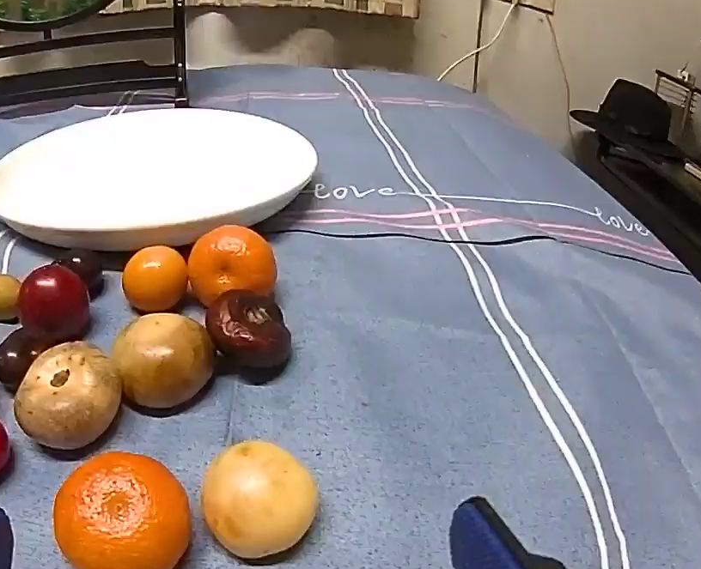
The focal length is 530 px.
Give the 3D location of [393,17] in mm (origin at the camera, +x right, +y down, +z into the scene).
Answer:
(136, -666, 1205)

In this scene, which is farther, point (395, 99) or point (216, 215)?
point (395, 99)

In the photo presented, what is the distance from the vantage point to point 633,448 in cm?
22.4

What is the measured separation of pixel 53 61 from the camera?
110.9 centimetres

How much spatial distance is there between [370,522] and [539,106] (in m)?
1.423

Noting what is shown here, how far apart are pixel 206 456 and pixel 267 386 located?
4.7cm

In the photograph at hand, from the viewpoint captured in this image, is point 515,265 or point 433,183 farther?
point 433,183

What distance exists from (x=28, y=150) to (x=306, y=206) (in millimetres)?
247

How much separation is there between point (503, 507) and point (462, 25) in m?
1.309

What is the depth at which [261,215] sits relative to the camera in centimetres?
32.8

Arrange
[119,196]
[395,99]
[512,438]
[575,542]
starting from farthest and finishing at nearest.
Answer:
[395,99]
[119,196]
[512,438]
[575,542]

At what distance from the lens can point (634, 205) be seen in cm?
112.9

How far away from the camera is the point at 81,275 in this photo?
259 mm

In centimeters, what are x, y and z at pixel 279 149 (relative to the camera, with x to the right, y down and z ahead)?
(-5.6, -11.5, 43.6)

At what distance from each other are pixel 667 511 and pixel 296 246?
261 mm

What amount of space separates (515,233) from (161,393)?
0.916 feet

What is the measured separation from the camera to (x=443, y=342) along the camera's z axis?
27.3 centimetres

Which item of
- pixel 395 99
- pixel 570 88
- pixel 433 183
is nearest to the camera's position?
pixel 433 183

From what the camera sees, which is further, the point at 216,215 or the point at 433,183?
the point at 433,183

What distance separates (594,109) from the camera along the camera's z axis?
137.8cm

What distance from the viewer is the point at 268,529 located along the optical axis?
5.80 inches

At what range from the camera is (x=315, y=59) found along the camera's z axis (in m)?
1.240

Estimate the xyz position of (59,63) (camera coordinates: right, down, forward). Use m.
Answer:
(-0.698, -0.596, 1.118)
